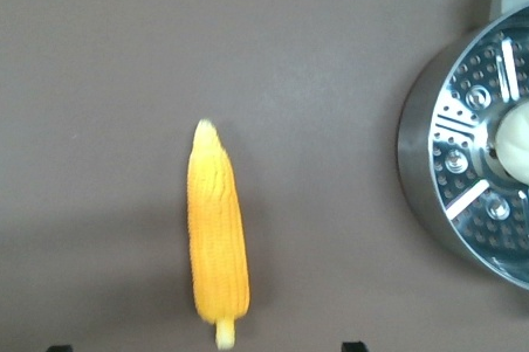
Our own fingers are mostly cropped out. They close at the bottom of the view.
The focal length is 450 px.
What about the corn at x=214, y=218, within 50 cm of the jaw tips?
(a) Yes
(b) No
a
